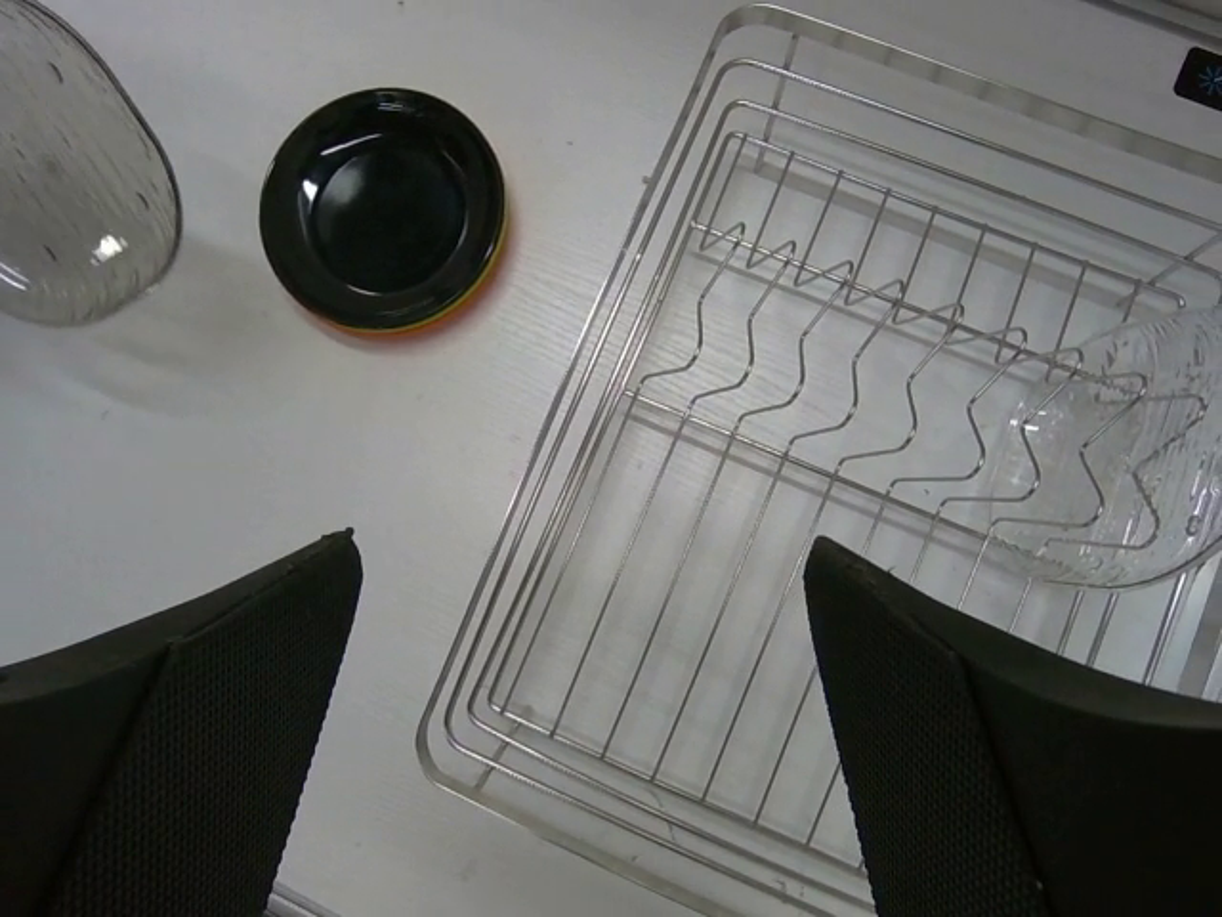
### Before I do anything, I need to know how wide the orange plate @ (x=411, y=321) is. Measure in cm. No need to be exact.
15

